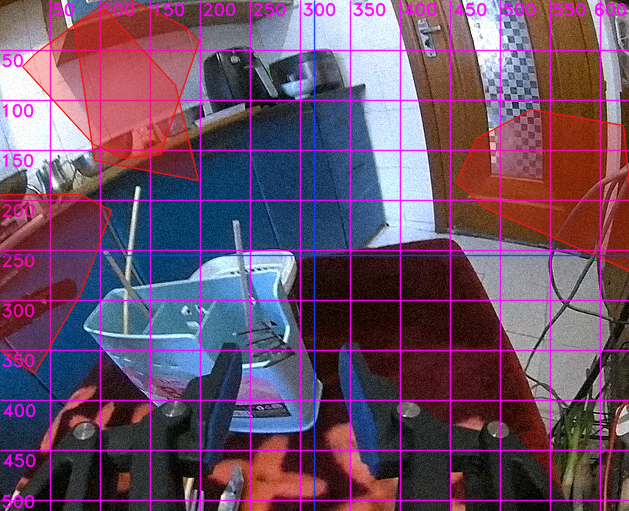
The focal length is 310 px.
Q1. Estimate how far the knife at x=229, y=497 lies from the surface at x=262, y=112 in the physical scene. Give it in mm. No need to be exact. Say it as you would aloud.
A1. Nine hundred sixty-five millimetres

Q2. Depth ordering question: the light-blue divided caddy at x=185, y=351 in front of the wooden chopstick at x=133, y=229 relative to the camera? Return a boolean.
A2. True

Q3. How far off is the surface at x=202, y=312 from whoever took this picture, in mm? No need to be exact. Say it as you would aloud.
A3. Two hundred sixty-four millimetres

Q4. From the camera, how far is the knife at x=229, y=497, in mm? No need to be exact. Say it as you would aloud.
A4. One hundred eighty-five millimetres

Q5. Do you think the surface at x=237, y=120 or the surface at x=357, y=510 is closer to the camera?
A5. The surface at x=357, y=510

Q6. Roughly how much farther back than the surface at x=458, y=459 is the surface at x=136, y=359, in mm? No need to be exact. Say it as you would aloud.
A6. One hundred fifty-eight millimetres

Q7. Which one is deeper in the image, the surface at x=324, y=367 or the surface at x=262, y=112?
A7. The surface at x=262, y=112

